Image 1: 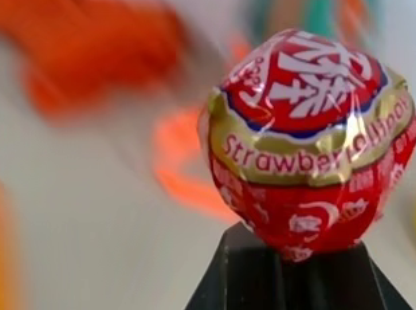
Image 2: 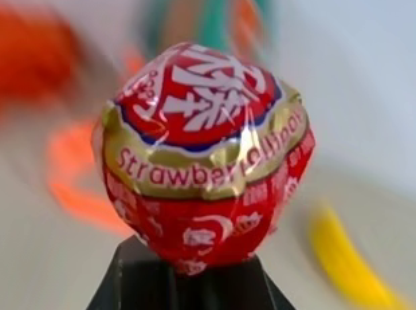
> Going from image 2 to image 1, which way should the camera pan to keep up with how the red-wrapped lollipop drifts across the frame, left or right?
right
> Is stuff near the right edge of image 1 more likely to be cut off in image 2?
no
